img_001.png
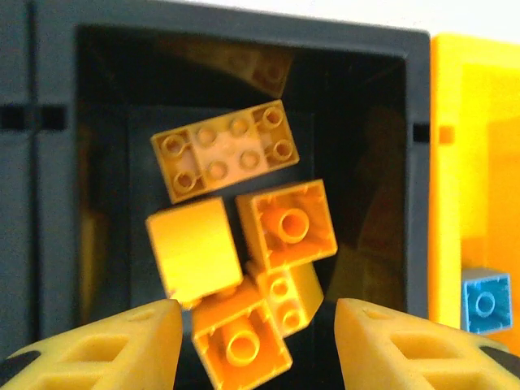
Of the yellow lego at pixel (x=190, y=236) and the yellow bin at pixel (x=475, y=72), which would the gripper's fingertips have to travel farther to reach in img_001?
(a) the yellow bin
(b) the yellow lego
(a) the yellow bin
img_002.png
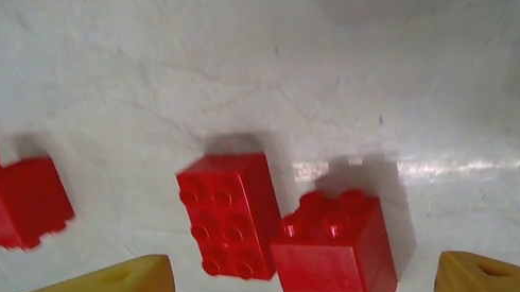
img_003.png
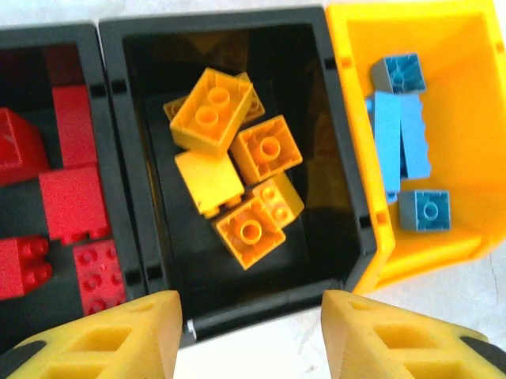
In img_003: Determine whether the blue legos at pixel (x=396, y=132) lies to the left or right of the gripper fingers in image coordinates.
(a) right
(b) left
(a) right
